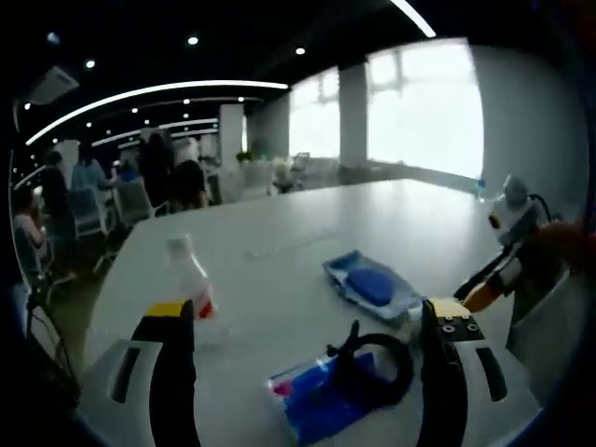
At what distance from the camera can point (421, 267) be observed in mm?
419

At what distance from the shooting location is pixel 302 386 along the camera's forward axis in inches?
6.54

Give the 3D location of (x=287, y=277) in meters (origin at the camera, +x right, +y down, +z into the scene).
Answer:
(-0.040, 0.125, 0.412)

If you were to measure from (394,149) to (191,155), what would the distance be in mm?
2664

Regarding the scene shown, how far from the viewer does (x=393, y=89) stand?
2.108m

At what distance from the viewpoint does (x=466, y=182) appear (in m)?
1.626

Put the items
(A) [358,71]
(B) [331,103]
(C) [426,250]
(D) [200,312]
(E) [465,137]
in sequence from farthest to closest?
(B) [331,103]
(A) [358,71]
(E) [465,137]
(C) [426,250]
(D) [200,312]

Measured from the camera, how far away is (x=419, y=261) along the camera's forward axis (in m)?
0.449

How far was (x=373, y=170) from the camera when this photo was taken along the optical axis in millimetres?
2440

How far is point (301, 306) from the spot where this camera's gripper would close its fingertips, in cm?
22.7

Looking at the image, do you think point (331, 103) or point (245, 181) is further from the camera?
point (331, 103)

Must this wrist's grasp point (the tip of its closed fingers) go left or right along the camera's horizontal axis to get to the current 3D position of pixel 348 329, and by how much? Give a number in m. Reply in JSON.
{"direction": "right", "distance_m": 0.070}

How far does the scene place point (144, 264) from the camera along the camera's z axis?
0.408 meters

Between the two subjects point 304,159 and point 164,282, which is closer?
point 164,282

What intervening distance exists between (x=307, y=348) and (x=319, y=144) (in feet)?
12.451

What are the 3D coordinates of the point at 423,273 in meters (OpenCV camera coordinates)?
(0.277, 0.129, 0.396)

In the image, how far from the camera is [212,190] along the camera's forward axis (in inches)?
108.12

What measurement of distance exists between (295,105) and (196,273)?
182.12 inches

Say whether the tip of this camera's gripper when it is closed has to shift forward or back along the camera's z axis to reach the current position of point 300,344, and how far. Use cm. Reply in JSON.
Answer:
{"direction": "forward", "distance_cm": 12.4}

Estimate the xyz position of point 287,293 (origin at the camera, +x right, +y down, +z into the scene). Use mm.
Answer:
(-36, 144, 361)

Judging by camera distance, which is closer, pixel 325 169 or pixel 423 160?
pixel 423 160

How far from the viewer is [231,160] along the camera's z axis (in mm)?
4986

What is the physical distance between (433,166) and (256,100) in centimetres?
506.1

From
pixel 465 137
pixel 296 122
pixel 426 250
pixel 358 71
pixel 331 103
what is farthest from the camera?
pixel 296 122

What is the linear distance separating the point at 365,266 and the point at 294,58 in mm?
4110

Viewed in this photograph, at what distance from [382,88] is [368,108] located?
1.304 ft

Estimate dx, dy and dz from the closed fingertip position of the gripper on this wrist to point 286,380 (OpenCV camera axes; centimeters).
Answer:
(-2.2, 15.1, 6.1)
